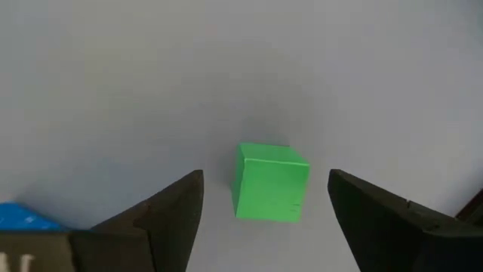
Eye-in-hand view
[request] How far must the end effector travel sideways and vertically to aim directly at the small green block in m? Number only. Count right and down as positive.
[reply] [0.001, -0.010]
